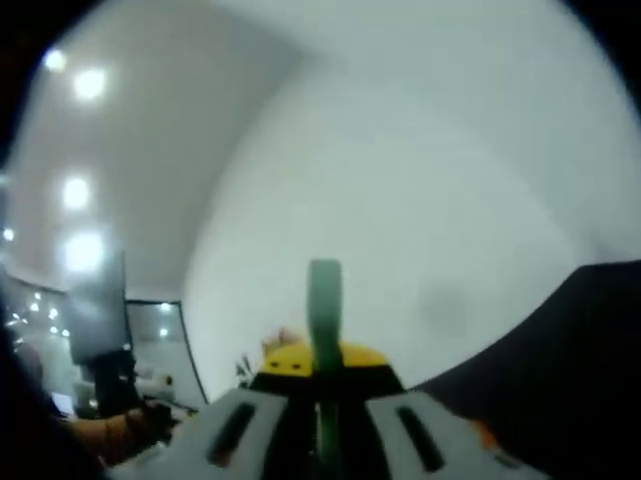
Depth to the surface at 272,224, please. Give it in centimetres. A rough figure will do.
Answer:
92 centimetres
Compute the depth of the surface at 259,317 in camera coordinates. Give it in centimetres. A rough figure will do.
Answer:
93 centimetres
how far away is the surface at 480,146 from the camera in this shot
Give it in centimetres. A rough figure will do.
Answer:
38 centimetres
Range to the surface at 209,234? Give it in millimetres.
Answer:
1544 millimetres
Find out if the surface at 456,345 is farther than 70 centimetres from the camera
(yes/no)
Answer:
No
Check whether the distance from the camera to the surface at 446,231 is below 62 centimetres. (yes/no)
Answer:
Yes
